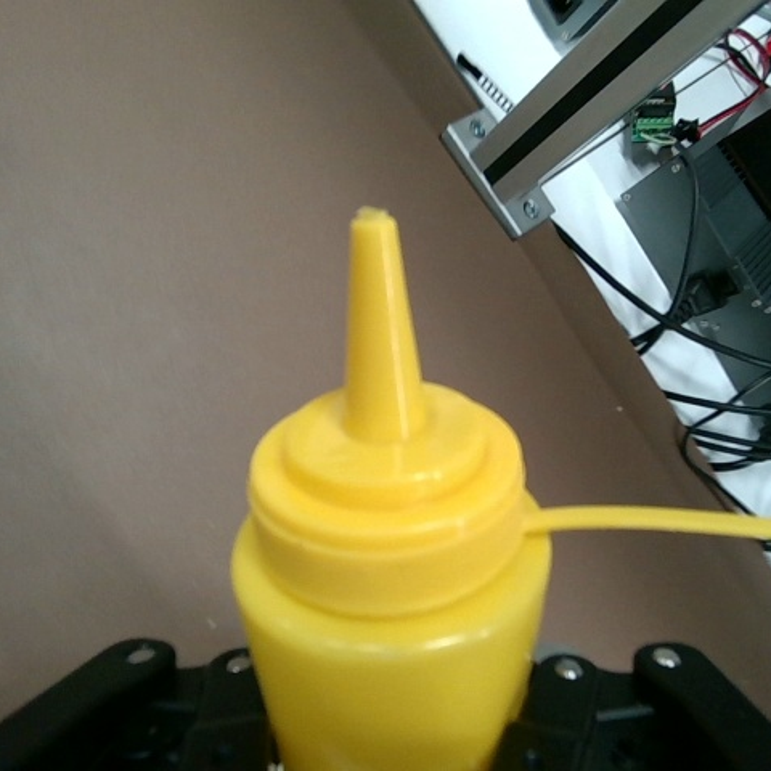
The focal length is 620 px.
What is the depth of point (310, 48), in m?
0.347
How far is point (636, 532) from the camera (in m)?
0.393
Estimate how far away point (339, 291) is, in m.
0.324
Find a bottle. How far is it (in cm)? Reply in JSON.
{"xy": [392, 569], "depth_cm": 7.8}
